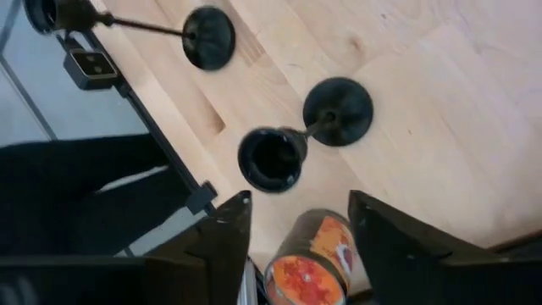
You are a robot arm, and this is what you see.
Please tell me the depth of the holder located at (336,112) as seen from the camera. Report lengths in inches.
That's 10.4in.
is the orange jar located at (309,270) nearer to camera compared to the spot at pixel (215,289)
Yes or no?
No
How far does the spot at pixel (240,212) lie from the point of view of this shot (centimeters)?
Around 8.5cm.
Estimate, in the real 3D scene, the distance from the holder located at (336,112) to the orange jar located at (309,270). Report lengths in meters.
The distance is about 0.147m.
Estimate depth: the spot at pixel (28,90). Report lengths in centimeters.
It's roughly 200.6cm from the lens.
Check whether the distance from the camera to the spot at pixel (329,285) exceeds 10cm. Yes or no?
Yes
